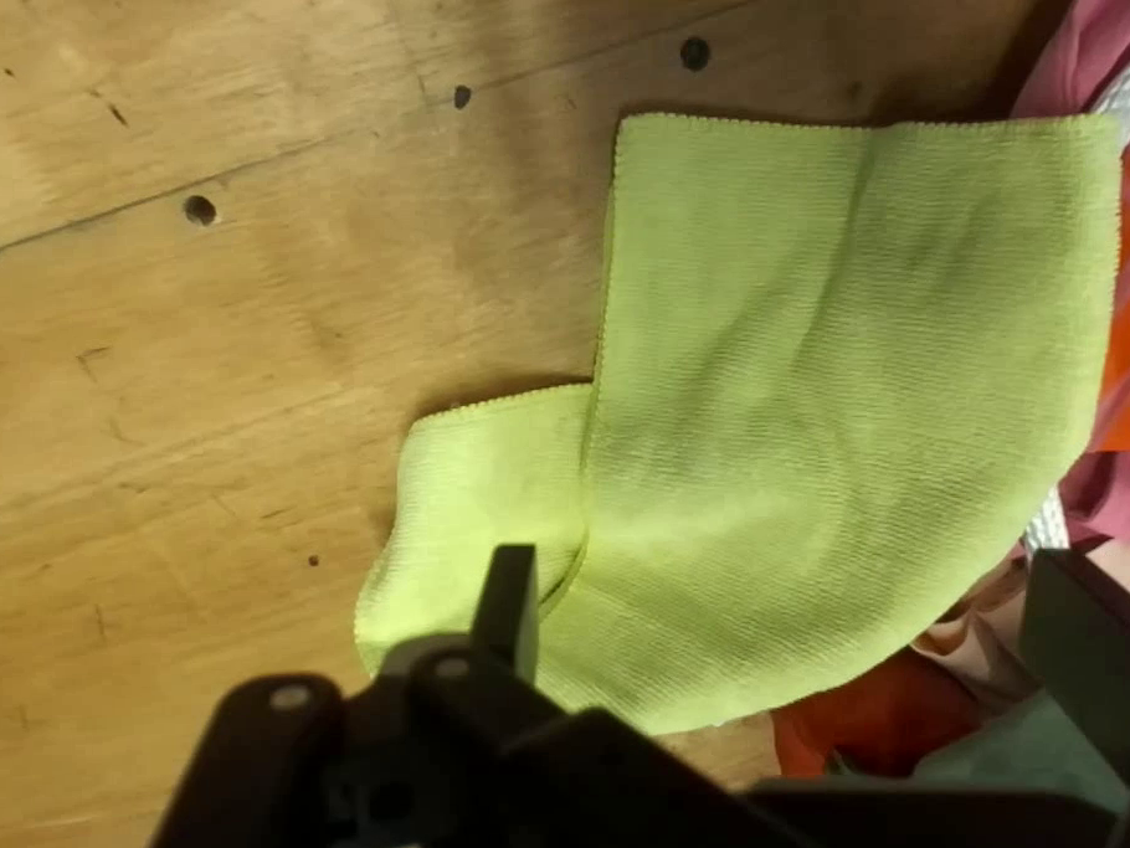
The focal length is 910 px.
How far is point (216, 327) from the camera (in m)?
0.303
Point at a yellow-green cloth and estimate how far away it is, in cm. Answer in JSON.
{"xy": [832, 385], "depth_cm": 27.6}
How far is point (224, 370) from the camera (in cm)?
31.0
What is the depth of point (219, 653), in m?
0.368
